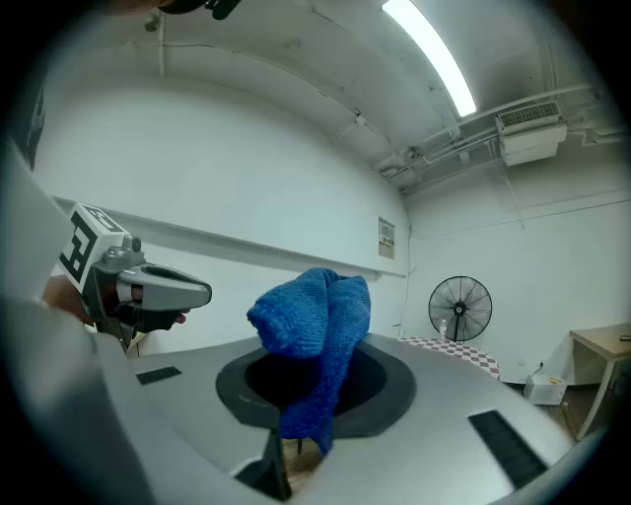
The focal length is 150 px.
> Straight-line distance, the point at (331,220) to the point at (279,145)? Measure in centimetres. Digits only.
89.5
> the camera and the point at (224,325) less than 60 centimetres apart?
no
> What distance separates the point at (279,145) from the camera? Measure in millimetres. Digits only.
1209
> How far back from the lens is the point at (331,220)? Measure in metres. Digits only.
1.456
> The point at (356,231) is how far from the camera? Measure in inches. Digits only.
64.5
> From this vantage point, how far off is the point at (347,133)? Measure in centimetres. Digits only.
157.0
